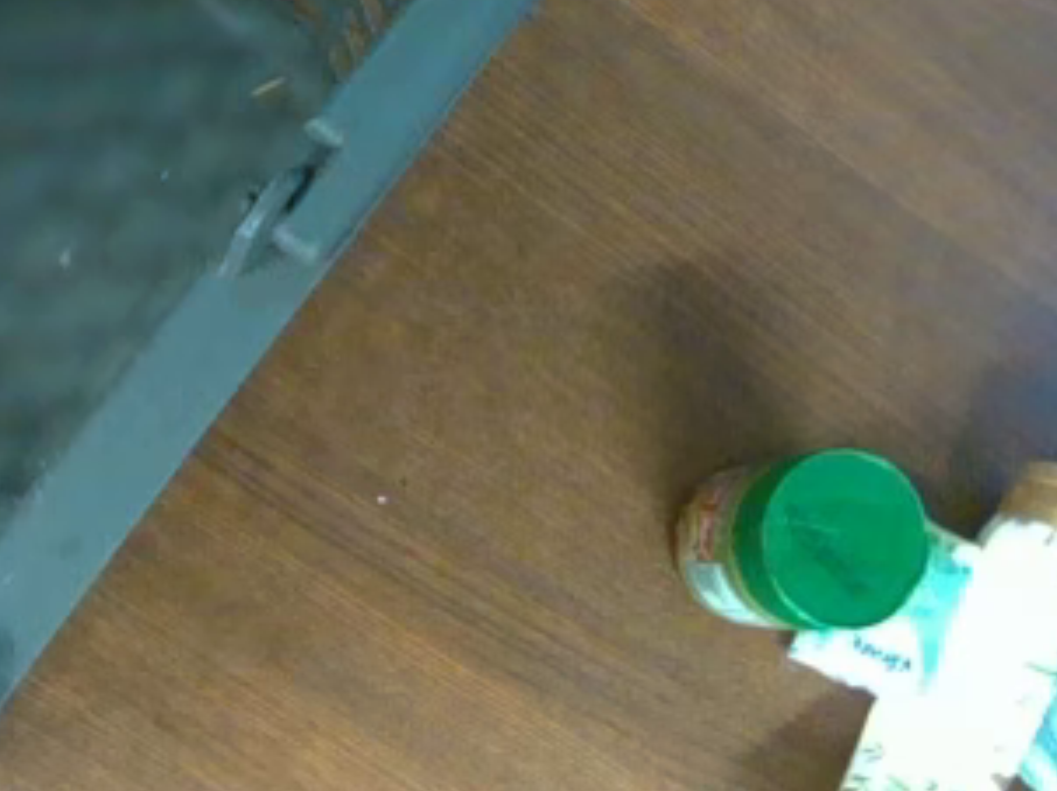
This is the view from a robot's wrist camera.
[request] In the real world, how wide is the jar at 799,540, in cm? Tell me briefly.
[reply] roughly 6.0 centimeters
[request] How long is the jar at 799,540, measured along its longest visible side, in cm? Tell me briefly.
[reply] It's 9.5 centimeters long.
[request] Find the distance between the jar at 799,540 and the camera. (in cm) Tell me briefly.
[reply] It's 40.5 centimeters away.
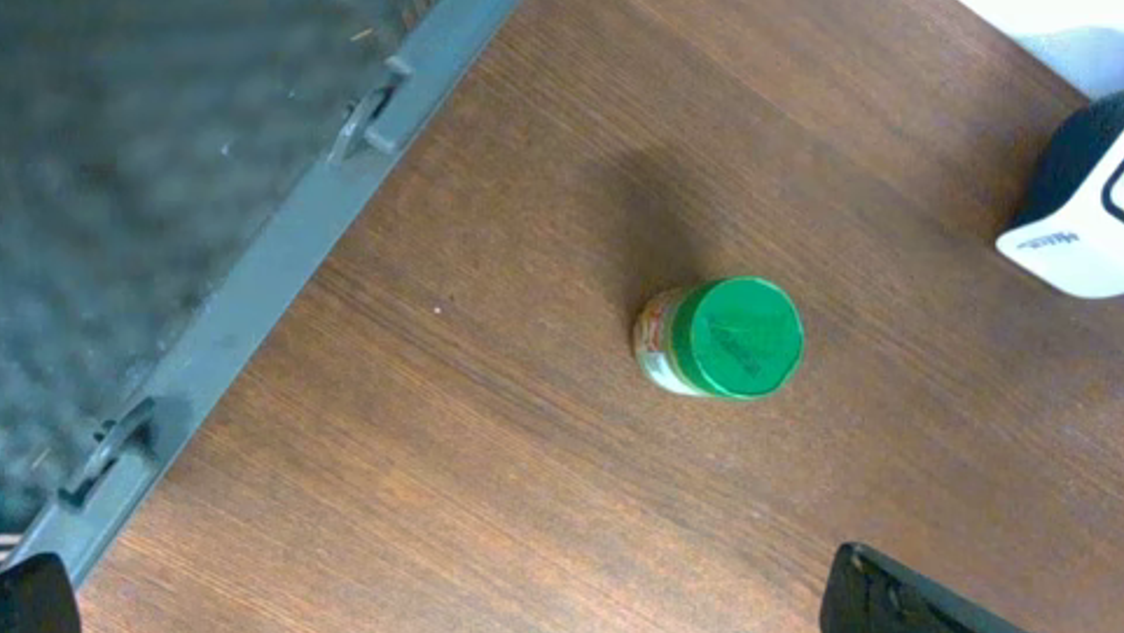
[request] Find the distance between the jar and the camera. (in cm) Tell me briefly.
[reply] It's 40.6 centimeters away.
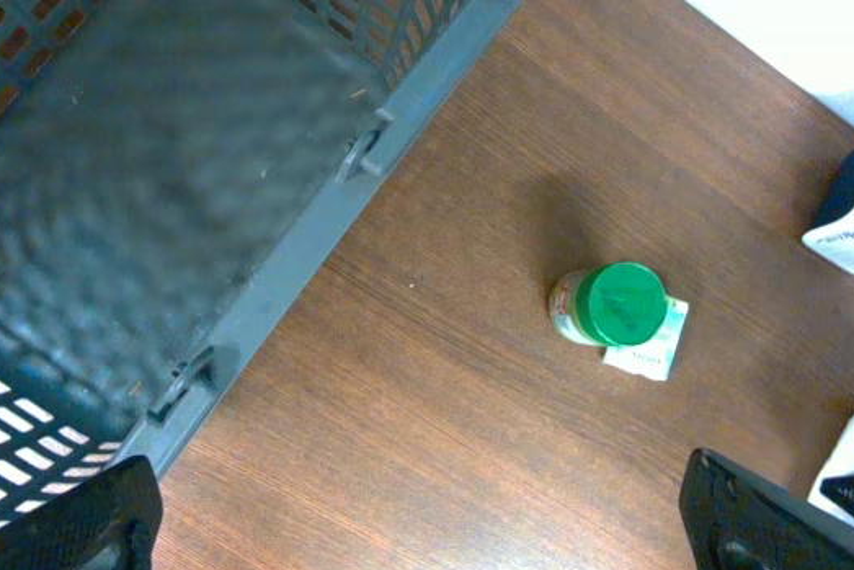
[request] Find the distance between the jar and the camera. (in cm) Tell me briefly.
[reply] It's 40.6 centimeters away.
